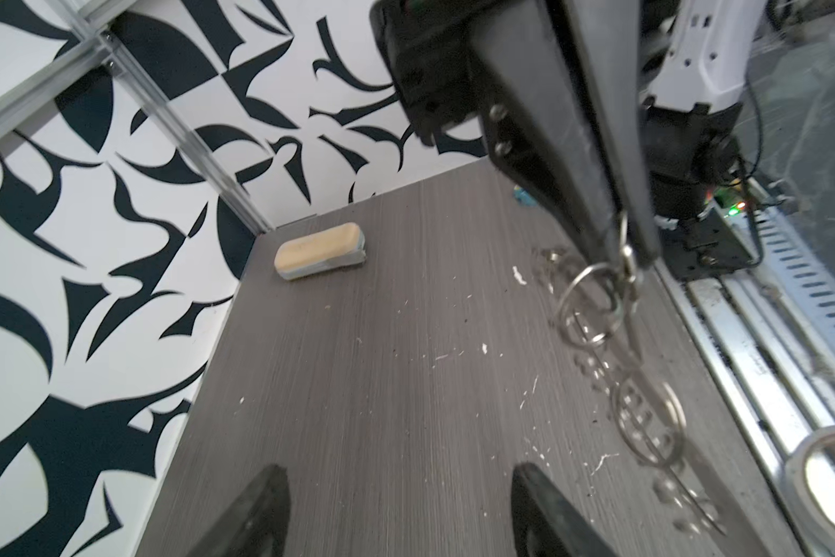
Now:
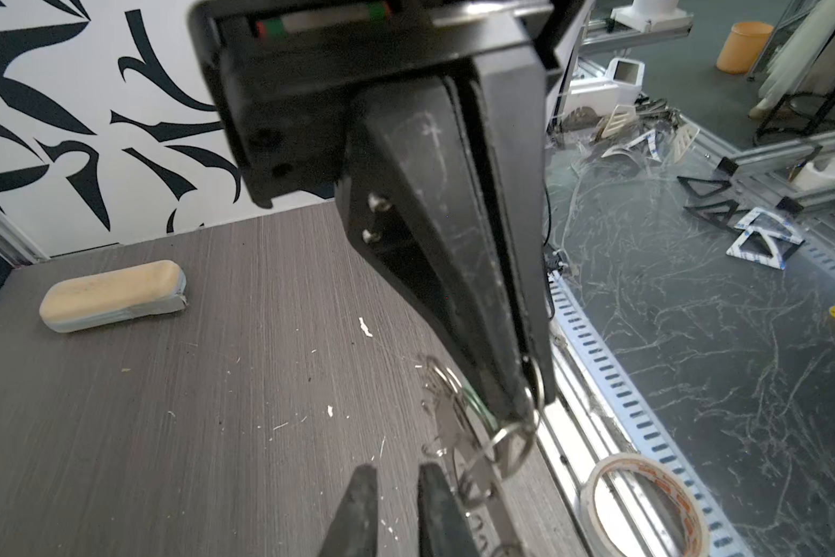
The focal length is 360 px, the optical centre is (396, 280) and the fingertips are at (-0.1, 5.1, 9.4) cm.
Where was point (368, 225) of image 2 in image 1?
[496, 137]
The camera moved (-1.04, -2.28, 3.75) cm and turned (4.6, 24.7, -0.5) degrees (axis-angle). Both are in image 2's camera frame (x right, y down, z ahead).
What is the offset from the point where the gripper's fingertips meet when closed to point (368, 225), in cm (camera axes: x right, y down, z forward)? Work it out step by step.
Same point in image 1: (496, 137)
Lens distortion: small, but non-square pixels can throw off triangulation
Depth ≈ 11.0 cm
Right of the camera = (x - centre x) · depth / focal length = (368 - 396) · 11.0 / 360 = -0.9 cm
Down from the camera = (y - centre y) · depth / focal length = (225 - 280) · 11.0 / 360 = -1.7 cm
Offset = (right, down, depth) - fingertips = (-0.9, -1.7, 11.0) - (-0.1, 5.1, 9.4) = (-0.8, -6.8, 1.6) cm
Would the fingertips close on that exact spot? no
